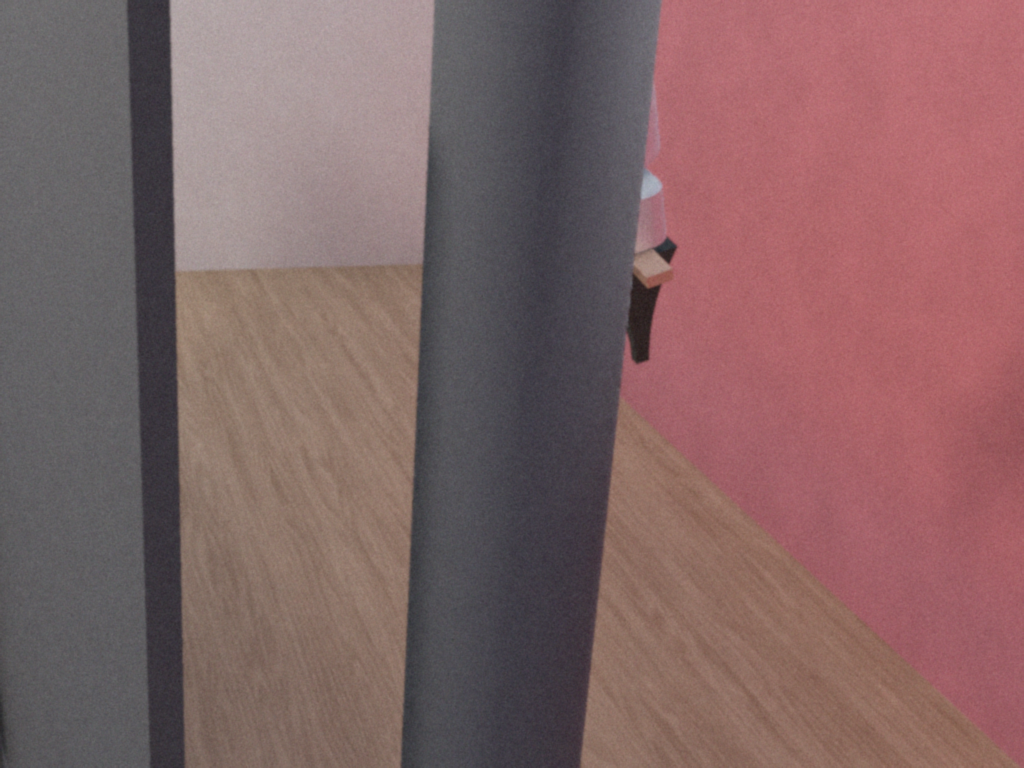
Input: The spot at (624, 81) — depth? Tell me briefly.
Output: Roughly 253 mm.
Input: Is the camera more than 1400 mm away from the spot at (919, 144)?
Output: no
Input: How far apart, point to point, are the spot at (467, 490) and the spot at (919, 144)? Tell me briefly.
Output: ~813 mm
Input: Is the spot at (630, 585) less than 500 mm from the camera?
Output: no
Input: Can you tell how far the spot at (467, 490) is from the camera? Tell me briefly.
Output: Roughly 281 mm.
